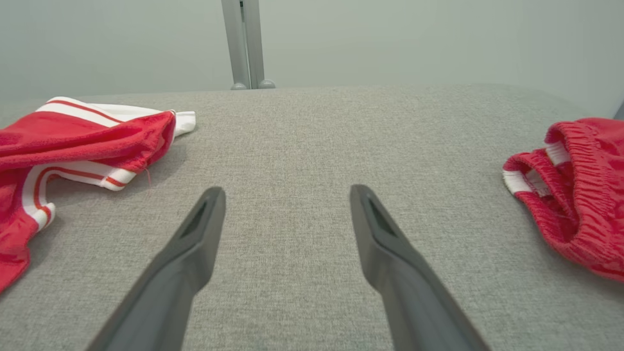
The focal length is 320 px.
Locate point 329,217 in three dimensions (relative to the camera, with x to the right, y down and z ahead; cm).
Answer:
(1.1, 2.8, 20.8)

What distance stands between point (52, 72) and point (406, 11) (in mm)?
739

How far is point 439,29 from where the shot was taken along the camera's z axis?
652 mm

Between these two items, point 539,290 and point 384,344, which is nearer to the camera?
point 384,344

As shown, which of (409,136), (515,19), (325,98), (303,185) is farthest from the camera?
(515,19)

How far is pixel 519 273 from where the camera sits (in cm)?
18.6

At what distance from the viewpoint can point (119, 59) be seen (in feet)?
1.974

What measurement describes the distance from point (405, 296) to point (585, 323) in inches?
6.07

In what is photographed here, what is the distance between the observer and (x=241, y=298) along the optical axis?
16.4cm

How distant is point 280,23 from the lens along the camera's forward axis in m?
0.603

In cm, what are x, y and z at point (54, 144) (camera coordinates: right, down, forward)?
(-17.2, -2.1, 18.9)

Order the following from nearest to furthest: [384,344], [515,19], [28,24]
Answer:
[384,344] → [28,24] → [515,19]

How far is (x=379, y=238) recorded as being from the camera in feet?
0.292

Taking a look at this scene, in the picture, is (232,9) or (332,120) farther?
(232,9)

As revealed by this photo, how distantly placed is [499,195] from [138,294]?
0.238m

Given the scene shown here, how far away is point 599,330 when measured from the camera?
0.540 ft

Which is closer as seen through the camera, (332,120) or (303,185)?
(303,185)

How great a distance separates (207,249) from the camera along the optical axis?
0.085m

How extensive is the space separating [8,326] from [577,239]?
0.982 ft

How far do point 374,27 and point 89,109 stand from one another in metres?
0.557

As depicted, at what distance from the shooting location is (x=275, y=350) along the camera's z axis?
0.483 feet

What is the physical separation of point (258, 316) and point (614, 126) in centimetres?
28.0

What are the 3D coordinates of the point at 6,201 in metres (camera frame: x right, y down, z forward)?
(-0.193, 0.017, 0.174)
